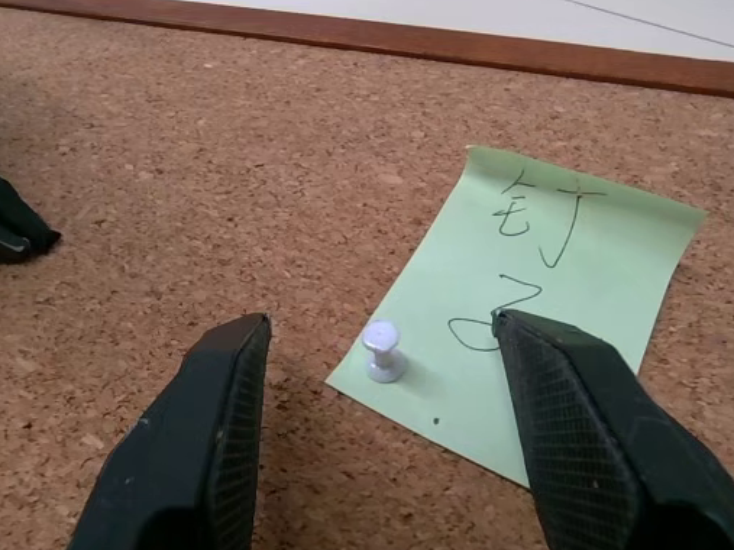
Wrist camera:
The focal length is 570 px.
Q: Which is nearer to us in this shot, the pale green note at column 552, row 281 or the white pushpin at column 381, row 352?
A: The white pushpin
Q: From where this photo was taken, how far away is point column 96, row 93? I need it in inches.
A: 7.1 inches
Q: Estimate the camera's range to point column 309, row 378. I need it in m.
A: 0.111 metres
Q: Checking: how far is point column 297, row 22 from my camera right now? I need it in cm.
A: 20.7 centimetres
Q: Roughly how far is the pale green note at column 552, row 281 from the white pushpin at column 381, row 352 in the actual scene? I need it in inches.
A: 1.8 inches
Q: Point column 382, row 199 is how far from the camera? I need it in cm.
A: 14.5 centimetres
